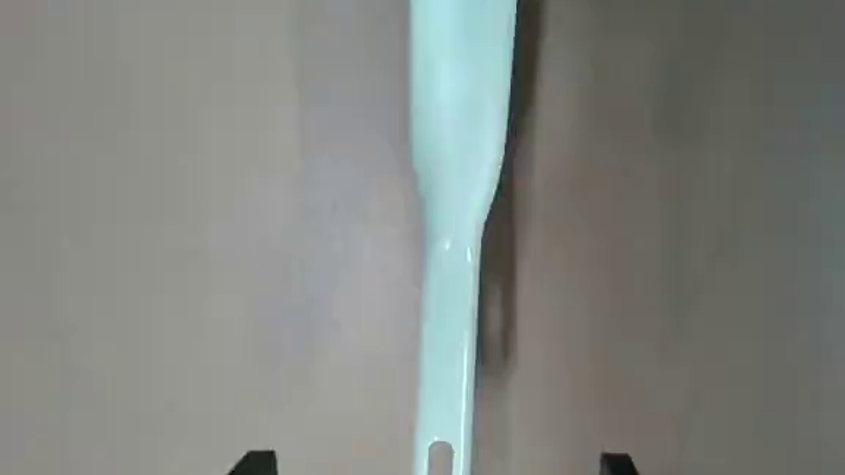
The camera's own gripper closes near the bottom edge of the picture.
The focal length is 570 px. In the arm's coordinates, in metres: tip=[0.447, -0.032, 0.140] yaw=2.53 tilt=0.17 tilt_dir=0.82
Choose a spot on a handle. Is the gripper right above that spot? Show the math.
Handle: at (451, 274)
Going straight down, the gripper lands at: (459, 348)
Error right in the picture ≈ -0.003 m
Error up in the picture ≈ 0.031 m
Picture right, in the arm's axes = (cos(yaw), sin(yaw)) = (cos(2.53), sin(2.53)) = (-0.819, 0.574)
Picture up, in the arm's axes = (-sin(yaw), cos(yaw)) = (-0.574, -0.819)
Move = error right × picture right + error up × picture up = -0.003 × (-0.819, 0.574) + 0.031 × (-0.574, -0.819) = (-0.015, -0.027) m
Goal = tip + move = (0.447, -0.032) + (-0.015, -0.027) = (0.432, -0.059) m
Length of the move = √((-0.015)² + (-0.027)²) = 0.031 m
Lined up (within 0.02 m)? 0.031 ≥ 0.02, so no
